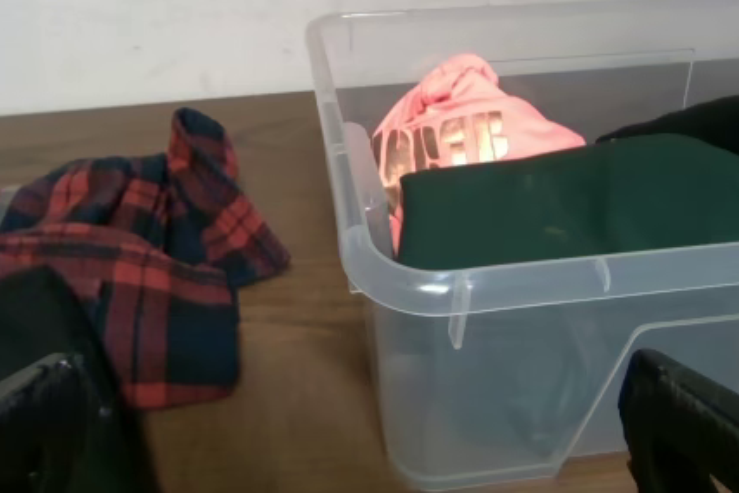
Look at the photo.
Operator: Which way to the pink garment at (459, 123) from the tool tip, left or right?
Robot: Measured against the claw, the pink garment at (459, 123) lies right.
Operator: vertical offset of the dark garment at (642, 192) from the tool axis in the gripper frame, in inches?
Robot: In gripper coordinates, the vertical correction needed to align with the dark garment at (642, 192) is 2.1in down.
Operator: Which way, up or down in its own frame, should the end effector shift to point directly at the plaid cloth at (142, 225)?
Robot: For pointing at the plaid cloth at (142, 225), the required vertical shift in the gripper's frame is down.
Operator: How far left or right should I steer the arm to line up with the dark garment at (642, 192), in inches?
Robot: The left/right gap between the gripper fingers and the dark garment at (642, 192) measures 5.8in right.
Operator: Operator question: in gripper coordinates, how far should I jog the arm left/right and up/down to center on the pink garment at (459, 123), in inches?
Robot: The in-plane displacement from the gripper axis to the pink garment at (459, 123) amounts to 3.0in right and 2.2in down.
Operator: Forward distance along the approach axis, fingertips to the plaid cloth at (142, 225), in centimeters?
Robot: Moving straight along its axis, the tool tip reaches the level of the plaid cloth at (142, 225) after 21.9cm.
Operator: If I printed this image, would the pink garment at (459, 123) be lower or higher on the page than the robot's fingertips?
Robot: In the image, the pink garment at (459, 123) appears higher than the robot's fingertips.
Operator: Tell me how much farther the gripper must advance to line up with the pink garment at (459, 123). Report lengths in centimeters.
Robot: The remaining forward travel before the fingers are even with the pink garment at (459, 123) is 27.7cm.
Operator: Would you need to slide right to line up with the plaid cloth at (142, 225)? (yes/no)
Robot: no
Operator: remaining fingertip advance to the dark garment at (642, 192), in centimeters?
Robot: The remaining forward travel before the fingers are even with the dark garment at (642, 192) is 17.5cm.
